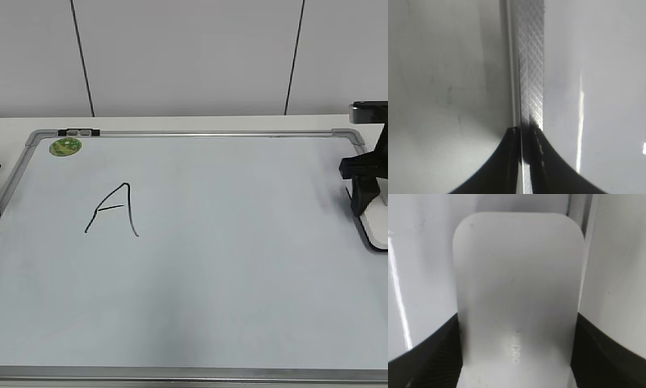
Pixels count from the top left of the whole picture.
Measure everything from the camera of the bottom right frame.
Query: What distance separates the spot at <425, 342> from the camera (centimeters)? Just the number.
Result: 8.5
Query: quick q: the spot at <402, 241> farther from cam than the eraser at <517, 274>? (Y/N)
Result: Y.
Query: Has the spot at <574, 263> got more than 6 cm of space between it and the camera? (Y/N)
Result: Y.
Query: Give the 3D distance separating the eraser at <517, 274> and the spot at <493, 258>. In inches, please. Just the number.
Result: 0.5
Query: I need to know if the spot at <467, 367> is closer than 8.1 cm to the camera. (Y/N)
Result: N.
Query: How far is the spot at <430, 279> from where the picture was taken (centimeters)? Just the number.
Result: 15.9
